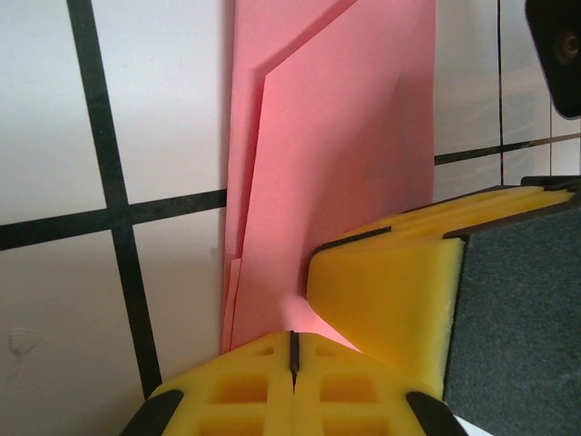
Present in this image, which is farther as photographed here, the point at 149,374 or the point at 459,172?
the point at 459,172

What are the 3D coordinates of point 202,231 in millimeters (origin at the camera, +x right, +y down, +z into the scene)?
(-19, 2, 80)

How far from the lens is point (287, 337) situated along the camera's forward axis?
87 millimetres

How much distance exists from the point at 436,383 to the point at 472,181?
0.128 m

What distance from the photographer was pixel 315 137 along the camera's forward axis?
0.324 ft

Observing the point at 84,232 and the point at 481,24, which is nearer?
the point at 84,232

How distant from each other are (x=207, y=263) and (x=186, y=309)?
1.1 cm

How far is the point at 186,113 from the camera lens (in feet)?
0.248

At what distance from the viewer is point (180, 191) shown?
0.248ft

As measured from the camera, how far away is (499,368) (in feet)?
0.231

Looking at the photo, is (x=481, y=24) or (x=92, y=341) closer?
(x=92, y=341)

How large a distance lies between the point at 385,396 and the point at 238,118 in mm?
65

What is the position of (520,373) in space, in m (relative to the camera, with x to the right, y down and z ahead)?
(0.046, 0.030, 0.070)

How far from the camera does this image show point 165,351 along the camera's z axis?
0.075 meters

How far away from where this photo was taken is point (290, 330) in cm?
9.7

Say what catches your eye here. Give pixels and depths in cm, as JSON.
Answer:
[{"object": "paper", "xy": [345, 154], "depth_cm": 10.8}]

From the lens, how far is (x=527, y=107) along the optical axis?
0.727ft
